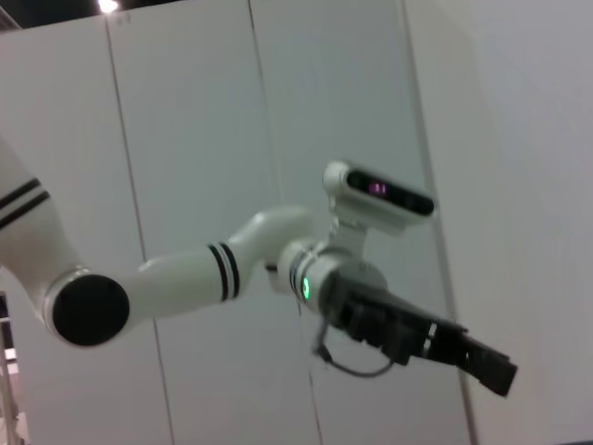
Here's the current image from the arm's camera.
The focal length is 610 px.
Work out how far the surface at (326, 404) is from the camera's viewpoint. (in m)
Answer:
1.38 m
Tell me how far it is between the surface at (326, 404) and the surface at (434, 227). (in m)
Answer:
0.47 m
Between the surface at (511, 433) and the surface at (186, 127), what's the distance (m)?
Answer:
0.95 m
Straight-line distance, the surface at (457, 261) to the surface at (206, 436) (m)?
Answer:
0.69 m
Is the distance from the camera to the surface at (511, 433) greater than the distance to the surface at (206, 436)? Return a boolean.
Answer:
false
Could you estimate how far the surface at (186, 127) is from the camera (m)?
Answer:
1.43 m
